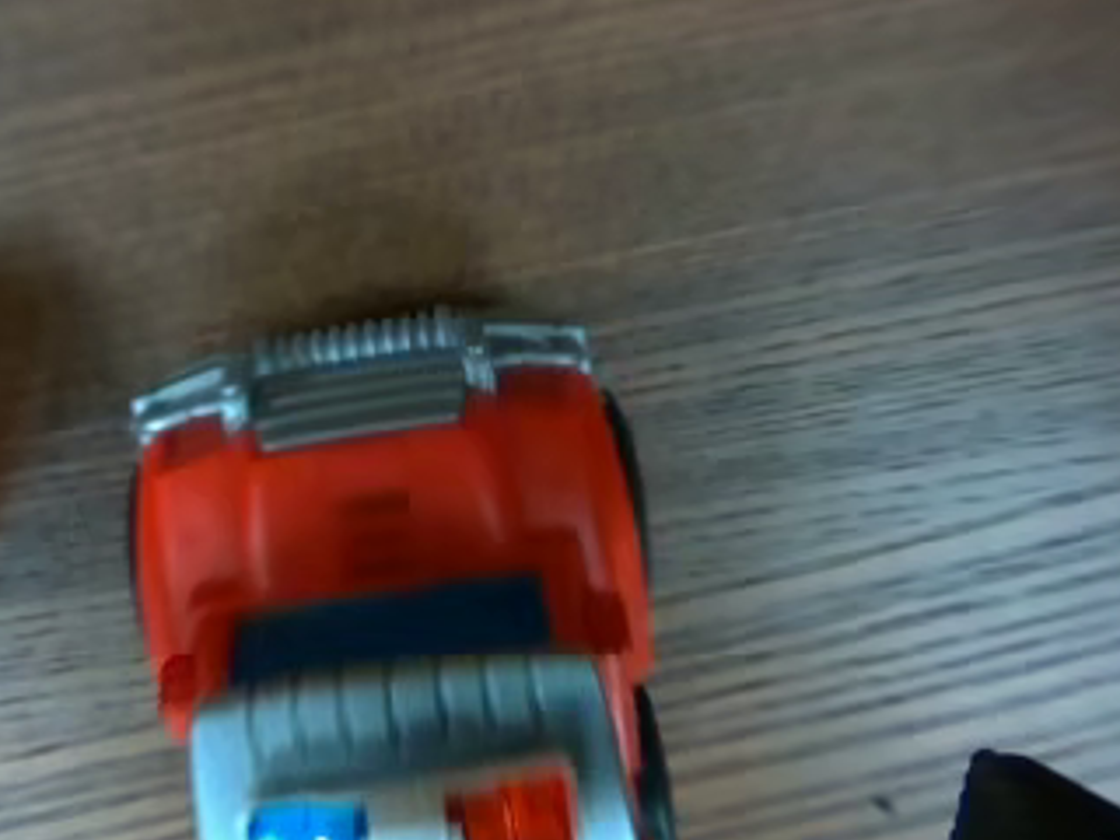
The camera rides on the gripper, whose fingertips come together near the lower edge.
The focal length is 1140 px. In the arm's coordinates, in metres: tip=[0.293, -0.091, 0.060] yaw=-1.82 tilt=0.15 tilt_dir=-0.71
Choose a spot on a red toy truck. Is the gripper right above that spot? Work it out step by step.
Red toy truck: at (407, 740)
Where the gripper would land: (394, 771)
Gap right in the image: about 0.001 m
Gap up in the image: about 0.000 m
Image right, in the arm's axes = (cos(yaw), sin(yaw)) = (cos(-1.82), sin(-1.82)) = (-0.247, -0.969)
Image up, in the arm's axes = (-sin(yaw), cos(yaw)) = (0.969, -0.247)
Move = gap right * image right + gap up * image up = 0.001 * (-0.247, -0.969) + 0.000 * (0.969, -0.247) = (0.000, -0.001) m
Target = tip + move = (0.293, -0.091) + (0.000, -0.001) = (0.293, -0.092) m
Length of the move = sqrt(0.000^2 + (-0.001)^2) = 0.001 m
Lined up (within 0.02 m)? 0.001 < 0.02, so yes
